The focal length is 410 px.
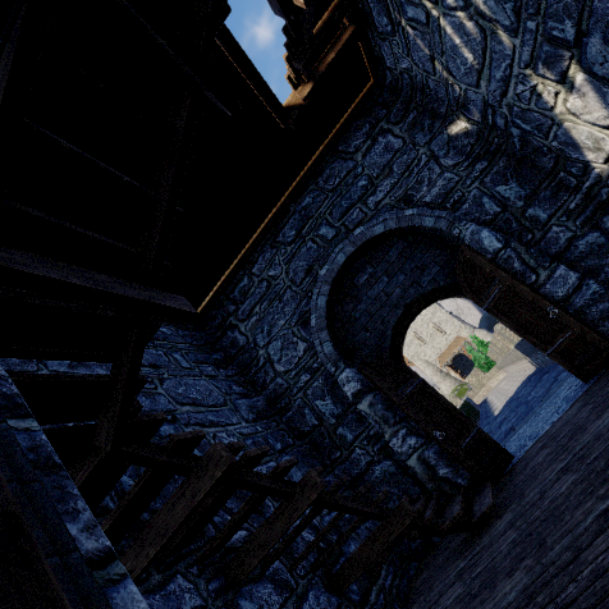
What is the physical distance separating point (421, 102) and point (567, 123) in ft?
8.79

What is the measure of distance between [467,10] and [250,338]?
5916 millimetres

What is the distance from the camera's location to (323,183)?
796 cm

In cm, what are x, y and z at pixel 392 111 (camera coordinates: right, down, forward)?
(161, -352, 765)

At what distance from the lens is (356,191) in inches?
302

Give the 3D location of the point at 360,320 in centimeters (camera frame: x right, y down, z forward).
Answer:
(104, 31, 761)

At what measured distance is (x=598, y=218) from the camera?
19.8 ft

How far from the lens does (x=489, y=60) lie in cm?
530

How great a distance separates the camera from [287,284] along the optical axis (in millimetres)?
7888

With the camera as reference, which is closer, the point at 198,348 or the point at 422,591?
the point at 422,591

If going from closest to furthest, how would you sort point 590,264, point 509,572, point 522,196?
point 509,572 < point 590,264 < point 522,196

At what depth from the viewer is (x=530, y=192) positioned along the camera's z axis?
6.50m

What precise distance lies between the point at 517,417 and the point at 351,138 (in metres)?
7.29

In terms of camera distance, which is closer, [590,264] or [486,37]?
[486,37]

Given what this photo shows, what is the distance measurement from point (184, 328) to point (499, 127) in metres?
6.47

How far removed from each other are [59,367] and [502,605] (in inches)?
186

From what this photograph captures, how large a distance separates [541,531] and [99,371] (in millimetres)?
4890

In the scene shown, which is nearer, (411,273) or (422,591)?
(422,591)

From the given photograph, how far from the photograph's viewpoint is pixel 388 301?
24.5 feet

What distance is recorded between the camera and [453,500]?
5.60 m

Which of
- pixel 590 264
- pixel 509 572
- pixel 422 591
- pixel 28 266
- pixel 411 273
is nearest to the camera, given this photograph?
pixel 28 266

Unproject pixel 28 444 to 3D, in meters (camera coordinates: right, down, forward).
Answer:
(-1.01, 0.51, 1.48)

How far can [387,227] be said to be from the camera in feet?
23.7
